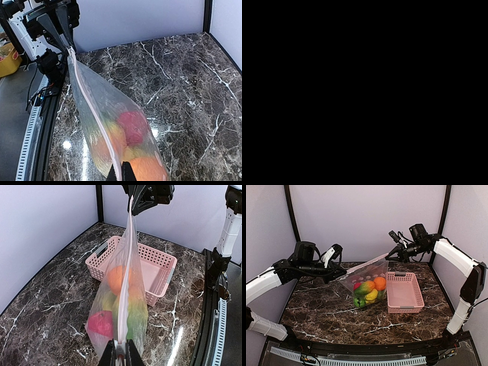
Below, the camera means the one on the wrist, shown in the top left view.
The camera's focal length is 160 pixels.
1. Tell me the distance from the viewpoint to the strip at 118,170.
Somewhere near 8.1 cm.
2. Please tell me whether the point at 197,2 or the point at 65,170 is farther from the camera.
It's the point at 197,2.
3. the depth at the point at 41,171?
Its depth is about 40.9 cm.
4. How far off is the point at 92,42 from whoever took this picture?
It's about 78.6 cm away.
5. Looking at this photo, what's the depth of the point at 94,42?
Around 78.6 cm.
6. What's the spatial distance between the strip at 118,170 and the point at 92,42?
Around 77.5 cm, point to point.
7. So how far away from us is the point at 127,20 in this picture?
It's about 71.0 cm away.
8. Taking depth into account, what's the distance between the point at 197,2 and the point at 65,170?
~87.6 cm
